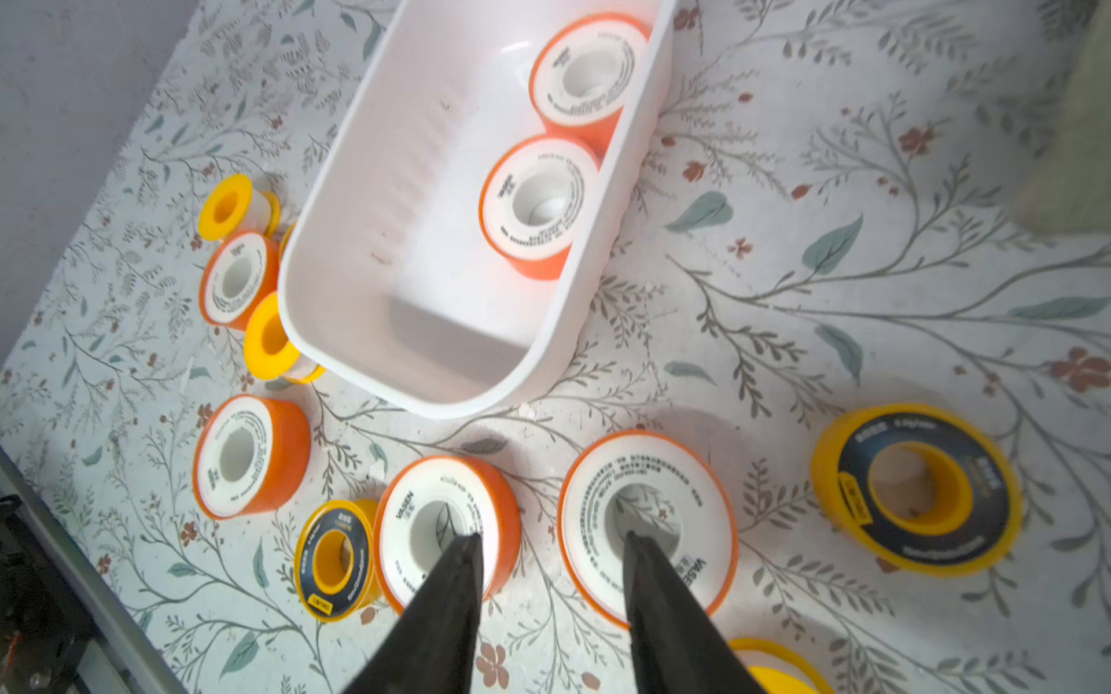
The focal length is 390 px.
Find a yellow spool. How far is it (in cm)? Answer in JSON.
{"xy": [962, 536], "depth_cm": 13.1}
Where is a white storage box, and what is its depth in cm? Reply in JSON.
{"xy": [407, 307], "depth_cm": 25.3}
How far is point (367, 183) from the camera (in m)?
0.235
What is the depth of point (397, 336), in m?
0.248
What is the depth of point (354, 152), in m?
0.225
